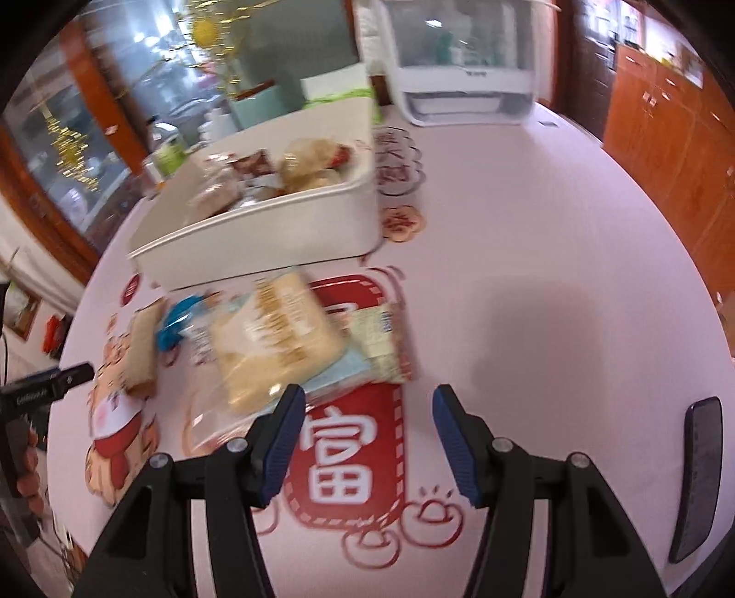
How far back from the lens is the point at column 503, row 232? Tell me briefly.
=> From the viewpoint of this photo, the point at column 503, row 232 is 25 cm away.
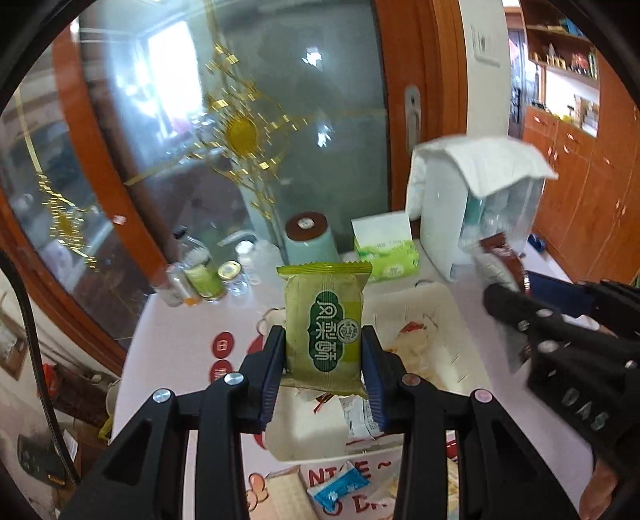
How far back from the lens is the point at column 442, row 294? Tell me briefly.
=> From the viewpoint of this photo, the point at column 442, row 294 is 39 cm away.
